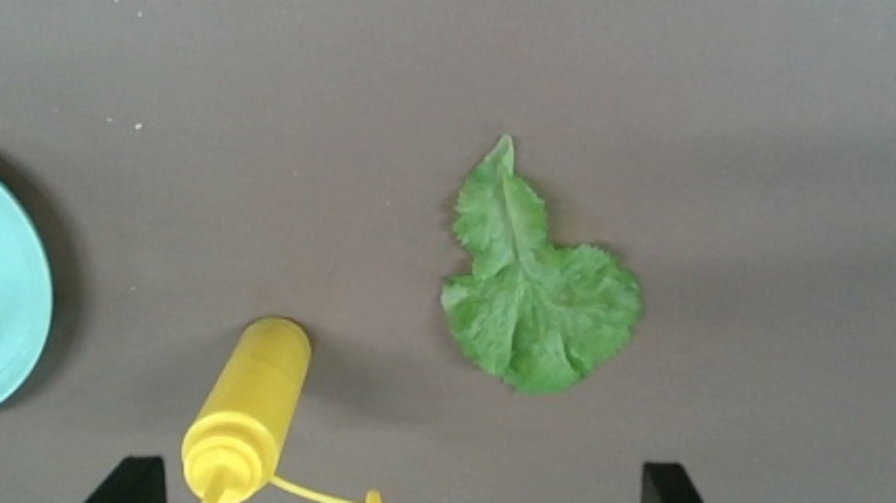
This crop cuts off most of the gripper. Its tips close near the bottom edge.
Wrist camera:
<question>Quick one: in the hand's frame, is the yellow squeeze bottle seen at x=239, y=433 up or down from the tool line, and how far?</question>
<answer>The gripper should go 8.2 centimetres down.</answer>
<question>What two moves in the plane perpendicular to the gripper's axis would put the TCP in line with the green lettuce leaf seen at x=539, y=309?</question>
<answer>It's 6.3 centimetres to the right and 6.1 centimetres down in the gripper's frame.</answer>
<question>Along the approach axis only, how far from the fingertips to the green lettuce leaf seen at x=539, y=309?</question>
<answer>Still 35.4 centimetres.</answer>
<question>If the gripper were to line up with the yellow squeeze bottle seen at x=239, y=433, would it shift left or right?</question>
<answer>Left, judging by the image.</answer>
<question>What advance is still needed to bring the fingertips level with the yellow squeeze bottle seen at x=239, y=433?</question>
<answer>Roughly 21.2 centimetres ahead of the tips.</answer>
